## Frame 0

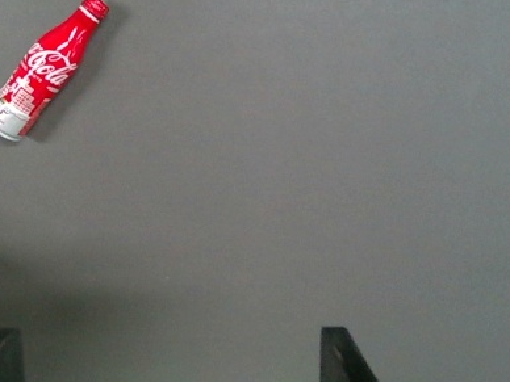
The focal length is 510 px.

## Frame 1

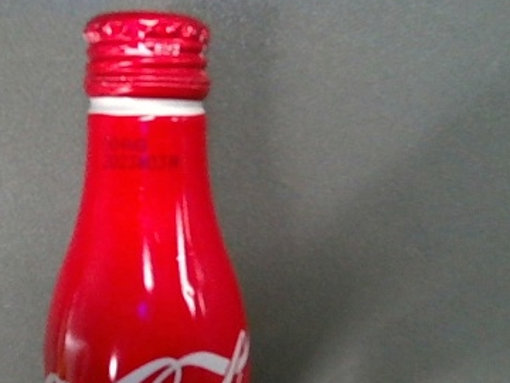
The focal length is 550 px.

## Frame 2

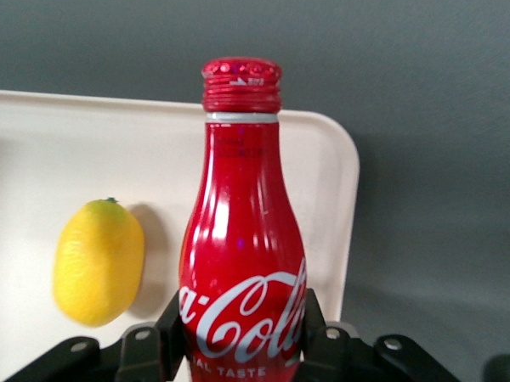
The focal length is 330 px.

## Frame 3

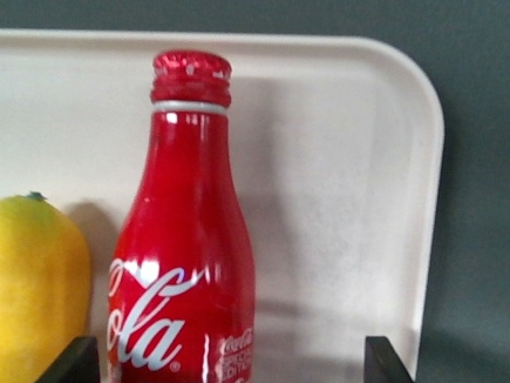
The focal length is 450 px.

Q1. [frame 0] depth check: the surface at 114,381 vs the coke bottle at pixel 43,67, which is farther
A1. The surface at 114,381 is further away.

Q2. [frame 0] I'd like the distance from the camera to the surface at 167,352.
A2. 668 mm from the camera.

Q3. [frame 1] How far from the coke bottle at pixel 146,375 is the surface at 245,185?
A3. They're about 67 mm apart.

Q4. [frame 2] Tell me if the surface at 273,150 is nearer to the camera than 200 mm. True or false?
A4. True.

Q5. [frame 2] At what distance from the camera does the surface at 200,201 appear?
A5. 117 mm.

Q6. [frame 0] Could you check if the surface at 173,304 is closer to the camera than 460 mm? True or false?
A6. False.

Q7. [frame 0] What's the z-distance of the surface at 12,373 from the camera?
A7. Roughly 132 mm.

